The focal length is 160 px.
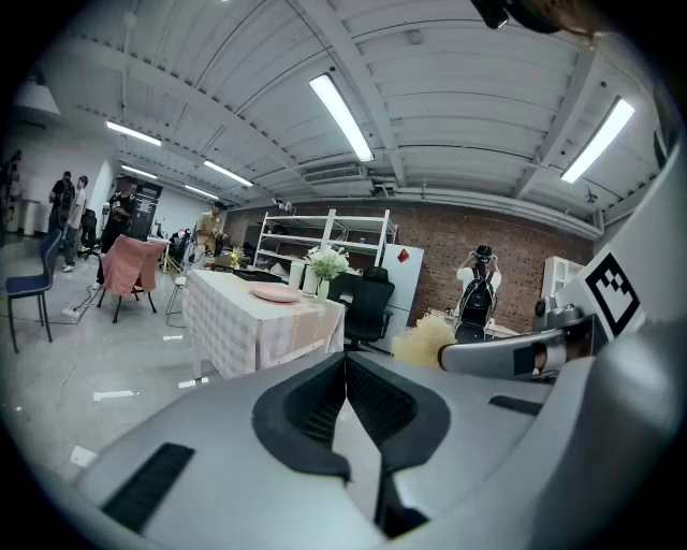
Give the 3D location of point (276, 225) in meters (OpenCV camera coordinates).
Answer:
(-1.636, -1.183, 3.740)

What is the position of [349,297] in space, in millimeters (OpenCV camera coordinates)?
(88, 330, 2214)

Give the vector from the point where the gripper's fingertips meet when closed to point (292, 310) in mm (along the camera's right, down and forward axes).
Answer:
(-206, 95, 501)

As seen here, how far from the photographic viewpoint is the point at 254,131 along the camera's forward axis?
6.280ft

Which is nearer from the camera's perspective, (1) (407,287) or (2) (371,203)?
(1) (407,287)

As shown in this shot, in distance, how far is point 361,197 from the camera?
307.9 centimetres

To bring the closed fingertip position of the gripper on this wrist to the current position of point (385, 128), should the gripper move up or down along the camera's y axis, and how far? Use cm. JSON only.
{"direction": "up", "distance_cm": 176.7}

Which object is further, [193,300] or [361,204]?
[361,204]

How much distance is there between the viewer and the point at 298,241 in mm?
3449

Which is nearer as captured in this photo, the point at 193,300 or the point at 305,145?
the point at 193,300

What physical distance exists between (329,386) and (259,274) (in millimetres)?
1304

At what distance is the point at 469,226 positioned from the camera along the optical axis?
7.331ft

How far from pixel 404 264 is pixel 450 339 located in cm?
208.8

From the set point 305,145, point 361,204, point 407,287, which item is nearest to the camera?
point 407,287

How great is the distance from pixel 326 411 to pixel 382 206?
10.749 ft

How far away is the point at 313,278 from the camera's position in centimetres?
95.2

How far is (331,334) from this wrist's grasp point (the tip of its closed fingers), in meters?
0.867

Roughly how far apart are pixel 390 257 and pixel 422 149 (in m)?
1.566

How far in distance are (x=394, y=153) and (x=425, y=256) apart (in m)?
1.659

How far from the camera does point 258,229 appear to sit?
419.7 cm

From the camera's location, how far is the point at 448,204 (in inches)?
95.22

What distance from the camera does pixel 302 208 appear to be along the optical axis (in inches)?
153.85

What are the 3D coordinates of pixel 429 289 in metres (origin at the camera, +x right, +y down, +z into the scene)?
(1.402, 0.265, 2.430)

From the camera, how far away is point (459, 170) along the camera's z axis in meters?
1.925

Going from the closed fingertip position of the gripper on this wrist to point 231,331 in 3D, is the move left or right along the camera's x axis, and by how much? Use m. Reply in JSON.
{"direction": "left", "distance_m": 0.412}

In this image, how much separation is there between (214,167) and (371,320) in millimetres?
4111

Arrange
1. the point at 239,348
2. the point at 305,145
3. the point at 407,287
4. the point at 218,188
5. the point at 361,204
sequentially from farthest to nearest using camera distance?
the point at 218,188 → the point at 361,204 → the point at 305,145 → the point at 407,287 → the point at 239,348
